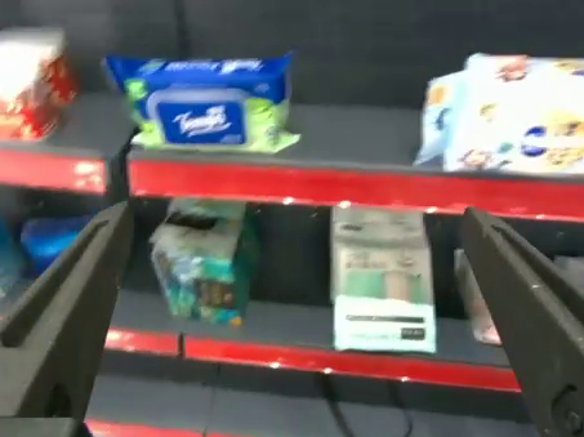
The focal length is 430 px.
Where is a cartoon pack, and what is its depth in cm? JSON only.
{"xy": [558, 115], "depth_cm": 41.2}
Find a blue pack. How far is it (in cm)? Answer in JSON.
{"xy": [200, 99], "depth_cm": 44.1}
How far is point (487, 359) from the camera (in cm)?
75.1
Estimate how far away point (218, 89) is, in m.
0.436
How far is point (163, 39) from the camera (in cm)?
66.9
